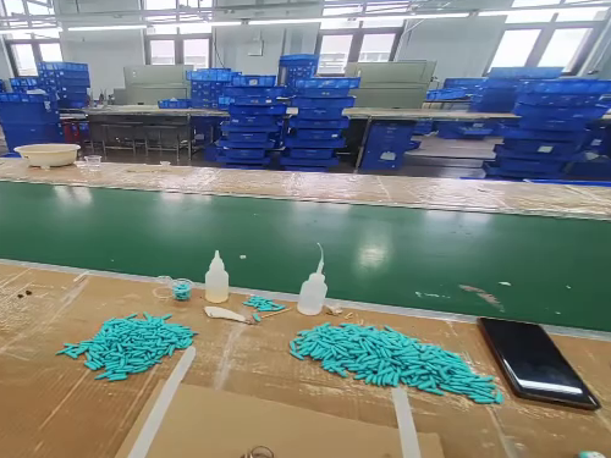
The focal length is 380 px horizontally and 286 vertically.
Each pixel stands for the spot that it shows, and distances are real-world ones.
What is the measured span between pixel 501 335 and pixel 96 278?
0.631 m

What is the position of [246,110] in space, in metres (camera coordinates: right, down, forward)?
(-0.593, -1.515, 3.875)

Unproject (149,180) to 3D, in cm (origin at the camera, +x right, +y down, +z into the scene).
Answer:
(-55.5, -23.7, 131.6)

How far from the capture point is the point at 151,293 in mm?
576

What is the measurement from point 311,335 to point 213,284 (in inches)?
6.79

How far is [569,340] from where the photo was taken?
62.7cm

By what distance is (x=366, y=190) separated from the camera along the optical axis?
1.368 m

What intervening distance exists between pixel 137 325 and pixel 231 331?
0.434 ft

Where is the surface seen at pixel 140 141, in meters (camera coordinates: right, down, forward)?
(-2.035, -1.462, 4.575)

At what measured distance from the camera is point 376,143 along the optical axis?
181.86 inches

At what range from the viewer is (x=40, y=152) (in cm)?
140.7

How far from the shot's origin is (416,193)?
1391 millimetres

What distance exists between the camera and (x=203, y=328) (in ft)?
1.688

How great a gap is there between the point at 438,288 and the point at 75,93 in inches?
207.11

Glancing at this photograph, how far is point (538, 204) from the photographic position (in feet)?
4.335

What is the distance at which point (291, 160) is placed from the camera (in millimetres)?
3998

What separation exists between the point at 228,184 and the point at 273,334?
0.945m
